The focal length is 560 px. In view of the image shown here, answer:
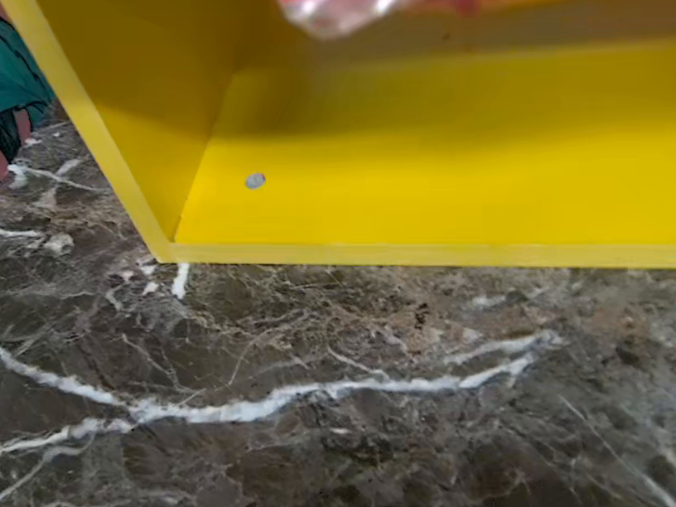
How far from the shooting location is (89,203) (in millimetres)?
287

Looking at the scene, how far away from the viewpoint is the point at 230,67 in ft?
1.024

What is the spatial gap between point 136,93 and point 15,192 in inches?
5.22

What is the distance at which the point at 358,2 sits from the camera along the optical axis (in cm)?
7.0

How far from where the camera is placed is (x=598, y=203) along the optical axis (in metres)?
0.226

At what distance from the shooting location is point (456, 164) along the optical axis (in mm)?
250

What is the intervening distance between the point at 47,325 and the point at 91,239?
1.88 inches

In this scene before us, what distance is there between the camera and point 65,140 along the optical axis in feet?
1.067

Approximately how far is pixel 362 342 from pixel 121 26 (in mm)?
141

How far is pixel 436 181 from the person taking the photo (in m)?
0.246

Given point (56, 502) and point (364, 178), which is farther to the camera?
point (364, 178)

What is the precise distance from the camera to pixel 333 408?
0.646ft

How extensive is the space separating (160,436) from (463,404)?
0.364ft

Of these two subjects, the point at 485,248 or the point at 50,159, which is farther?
the point at 50,159

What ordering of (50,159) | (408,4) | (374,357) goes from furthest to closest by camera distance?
(50,159) > (374,357) > (408,4)

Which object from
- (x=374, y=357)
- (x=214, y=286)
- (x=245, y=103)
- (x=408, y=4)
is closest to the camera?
(x=408, y=4)

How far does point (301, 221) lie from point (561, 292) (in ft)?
0.351

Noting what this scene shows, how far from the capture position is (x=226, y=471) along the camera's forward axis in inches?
7.39

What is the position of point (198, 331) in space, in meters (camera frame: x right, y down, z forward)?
(-0.058, 0.031, 0.227)

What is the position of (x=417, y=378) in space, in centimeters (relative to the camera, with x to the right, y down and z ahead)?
(2.8, 4.3, 20.0)

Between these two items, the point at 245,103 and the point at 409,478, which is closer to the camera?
the point at 409,478

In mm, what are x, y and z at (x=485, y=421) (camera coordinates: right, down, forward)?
(49, 53, 187)

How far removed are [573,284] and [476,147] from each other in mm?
72
